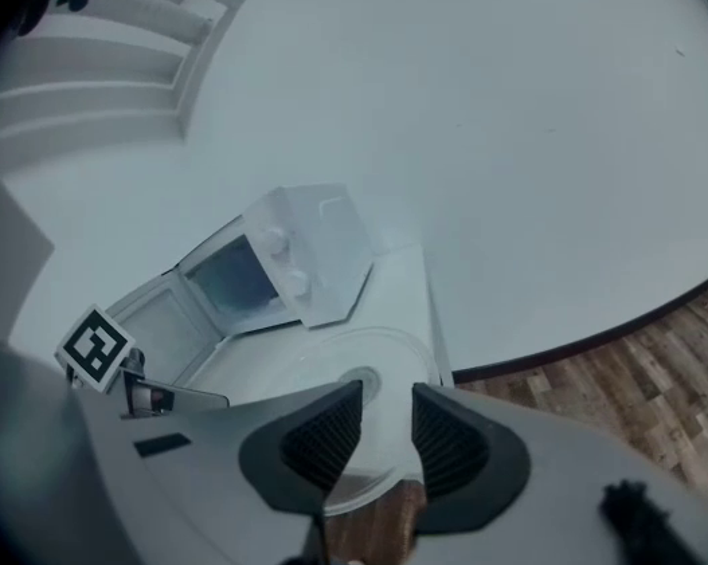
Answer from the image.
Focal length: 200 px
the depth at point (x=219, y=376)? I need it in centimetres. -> 39.8 centimetres, roughly.
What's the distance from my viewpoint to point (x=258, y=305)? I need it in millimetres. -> Approximately 593 millimetres.
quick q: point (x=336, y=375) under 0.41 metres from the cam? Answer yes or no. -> yes
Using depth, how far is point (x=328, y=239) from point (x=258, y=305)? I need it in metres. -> The distance is about 0.365 metres.
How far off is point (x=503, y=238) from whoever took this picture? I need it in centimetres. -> Looks like 51.7 centimetres.
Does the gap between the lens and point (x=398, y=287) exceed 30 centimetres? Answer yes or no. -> yes
